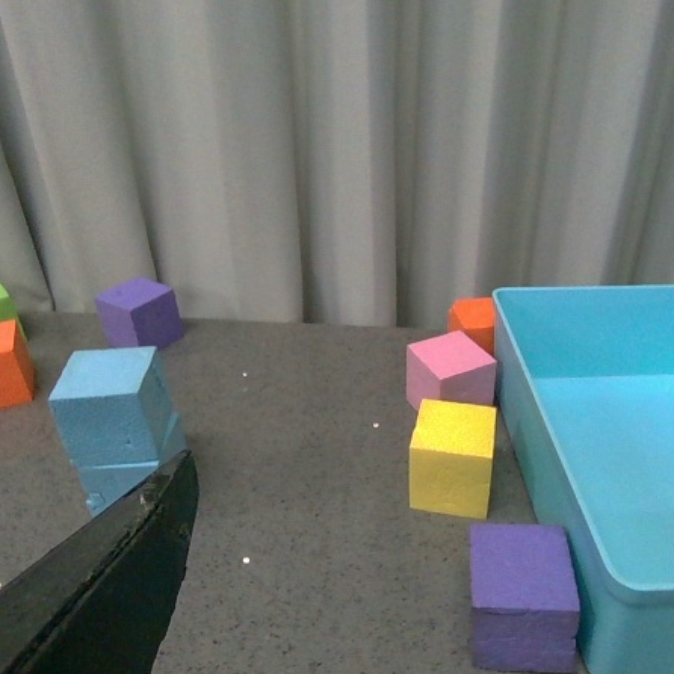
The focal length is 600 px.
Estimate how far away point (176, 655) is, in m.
0.364
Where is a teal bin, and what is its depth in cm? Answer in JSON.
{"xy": [626, 381], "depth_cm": 60.6}
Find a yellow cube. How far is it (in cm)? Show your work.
Location: (451, 449)
Edges: (445, 513), (457, 403)
Size in the image = √((457 - 445)² + (513 - 403)²) = 111 px
Physical size ≈ 8.4 cm
Distance = focal length · physical size / size in the image = 600 · 8.4 / 111 = 45.4 cm
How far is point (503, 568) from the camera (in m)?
0.346
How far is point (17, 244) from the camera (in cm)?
69.5
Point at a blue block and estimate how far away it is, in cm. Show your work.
Location: (112, 408)
Edges: (51, 411), (170, 402)
Size in the image = √((170 - 51)² + (411 - 402)²) = 119 px
Physical size ≈ 8.0 cm
Distance = focal length · physical size / size in the image = 600 · 8.0 / 119 = 40.3 cm
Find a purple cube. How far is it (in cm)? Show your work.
Location: (138, 313)
Edges: (102, 324), (175, 306)
Size in the image = √((175 - 102)² + (324 - 306)²) = 75 px
Physical size ≈ 8.1 cm
Distance = focal length · physical size / size in the image = 600 · 8.1 / 75 = 64.8 cm
